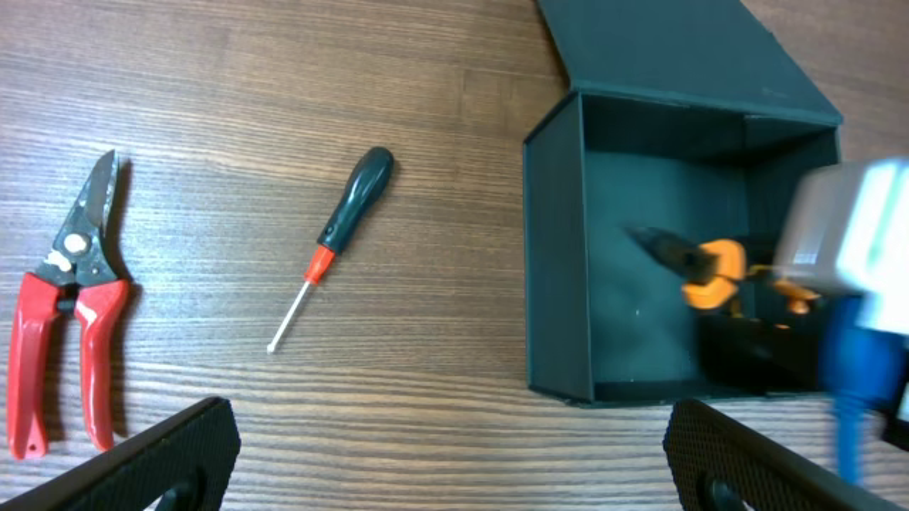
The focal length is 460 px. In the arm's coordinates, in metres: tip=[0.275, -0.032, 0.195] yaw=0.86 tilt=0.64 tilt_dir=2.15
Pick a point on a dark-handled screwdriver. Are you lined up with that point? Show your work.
Dark-handled screwdriver: pixel (371, 175)
Spot straight below the gripper: (384, 357)
Error right in the picture ≈ -0.013 m
Error up in the picture ≈ 0.115 m
Picture right, in the arm's axes = (cos(yaw), sin(yaw)) = (cos(0.86), sin(0.86)) = (0.652, 0.758)
Picture up, in the arm's axes = (-sin(yaw), cos(yaw)) = (-0.758, 0.652)
Move = error right × picture right + error up × picture up = -0.013 × (0.652, 0.758) + 0.115 × (-0.758, 0.652) = (-0.096, 0.065) m
New position = tip + move = (0.275, -0.032) + (-0.096, 0.065) = (0.179, 0.033) m
Length of the move = √((-0.096)² + 0.065²) = 0.116 m
Lined up (within 0.02 m)? 0.116 ≥ 0.02, so no
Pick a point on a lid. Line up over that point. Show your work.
Lid: pixel (658, 50)
Spot straight below the gripper: (384, 357)
Error right in the picture ≈ 0.171 m
Error up in the picture ≈ 0.206 m
Picture right, in the arm's axes = (cos(yaw), sin(yaw)) = (cos(0.86), sin(0.86)) = (0.652, 0.758)
Picture up, in the arm's axes = (-sin(yaw), cos(yaw)) = (-0.758, 0.652)
Move = error right × picture right + error up × picture up = 0.171 × (0.652, 0.758) + 0.206 × (-0.758, 0.652) = (-0.045, 0.264) m
New position = tip + move = (0.275, -0.032) + (-0.045, 0.264) = (0.230, 0.232) m
Length of the move = √((-0.045)² + 0.264²) = 0.268 m
Lined up before the move (within 0.02 m)? 0.268 ≥ 0.02, so no
